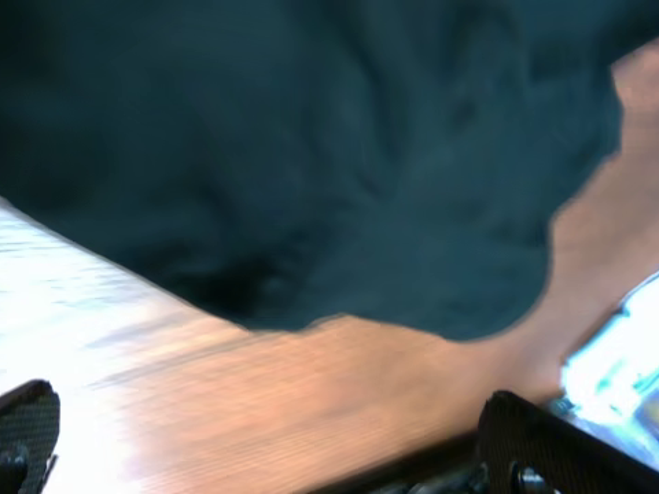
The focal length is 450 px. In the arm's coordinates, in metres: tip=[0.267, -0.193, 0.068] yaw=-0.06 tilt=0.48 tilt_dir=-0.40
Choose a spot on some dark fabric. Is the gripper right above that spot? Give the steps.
Dark fabric: pixel (317, 157)
Spot straight below the gripper: (170, 230)
Error right in the image ≈ 0.056 m
Error up in the image ≈ 0.016 m
Image right, in the arm's axes = (cos(yaw), sin(yaw)) = (cos(-0.06), sin(-0.06)) = (0.998, -0.060)
Image up, in the arm's axes = (-sin(yaw), cos(yaw)) = (0.060, 0.998)
Move = error right × image right + error up × image up = 0.056 × (0.998, -0.060) + 0.016 × (0.060, 0.998) = (0.057, 0.013) m
Goal = tip + move = (0.267, -0.193) + (0.057, 0.013) = (0.324, -0.180) m
Distance to move = √(0.057² + 0.013²) = 0.058 m
Lined up (within 0.02 m)? 0.058 ≥ 0.02, so no
